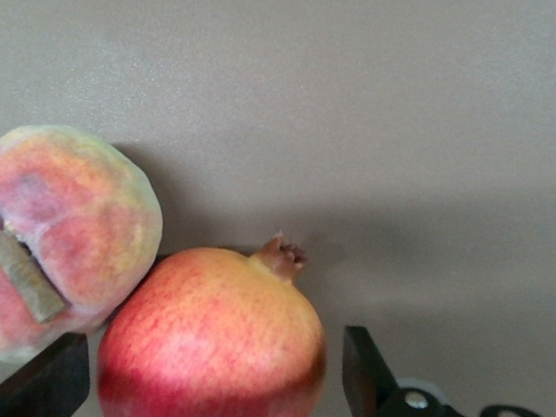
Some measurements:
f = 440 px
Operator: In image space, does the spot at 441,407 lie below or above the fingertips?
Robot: below
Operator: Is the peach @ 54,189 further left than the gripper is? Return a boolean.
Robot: true
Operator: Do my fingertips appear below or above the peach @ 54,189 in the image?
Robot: below
